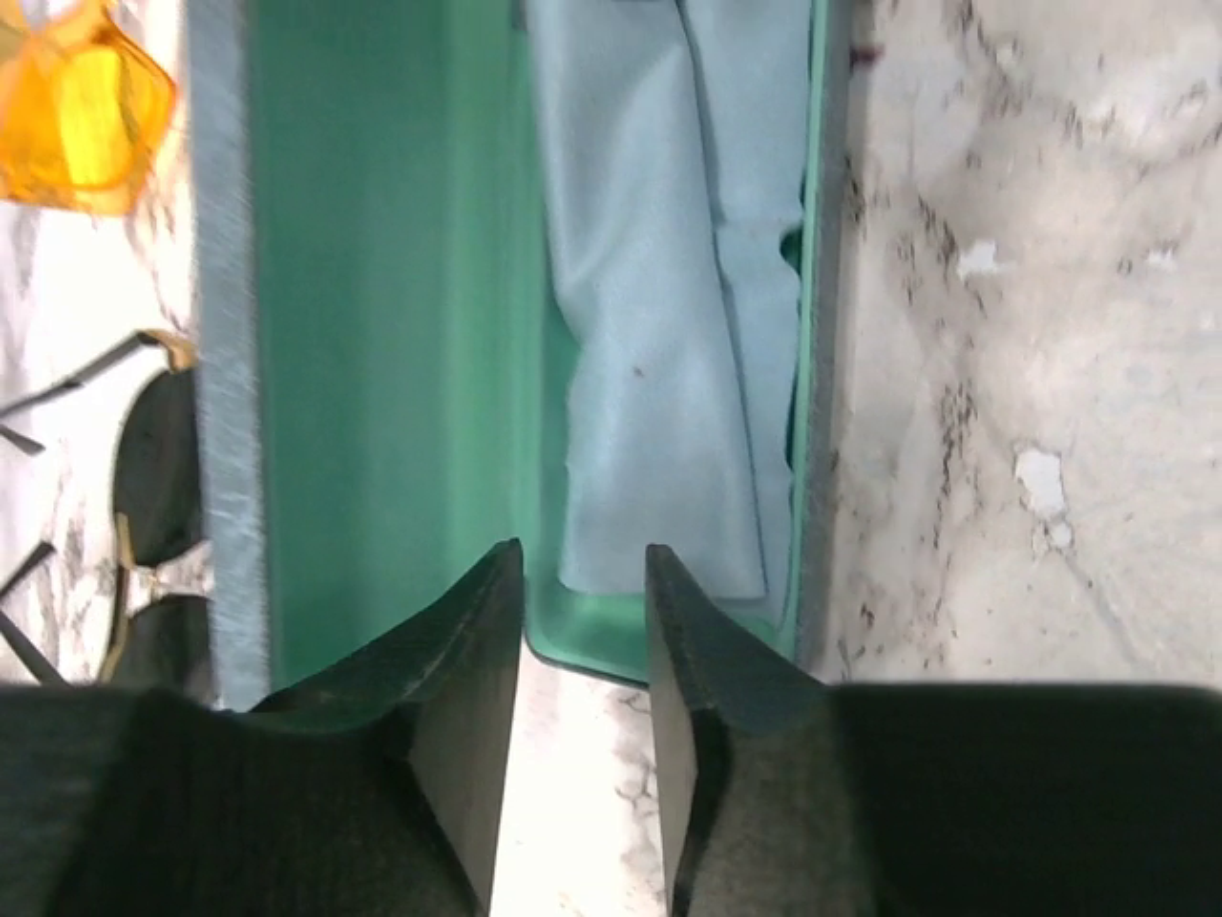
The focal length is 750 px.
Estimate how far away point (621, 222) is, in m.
0.156
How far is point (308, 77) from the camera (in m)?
0.114
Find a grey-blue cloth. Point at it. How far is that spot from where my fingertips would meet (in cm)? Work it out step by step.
Where the fingertips would meet: at (583, 562), depth ≈ 14.9 cm
Grey-blue cloth: at (673, 104), depth ≈ 14.8 cm
Forward = object depth - fingertip depth = 14.8 - 14.9 = -0.1 cm
Right of the fingertips ≈ 1.8 cm
Down from the fingertips ≈ -9.1 cm
Straight-line distance = √(forward² + right² + down²) = √((-0.1)² + 1.8² + (-9.1)²) = 9.3 cm
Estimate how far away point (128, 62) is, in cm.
23.6
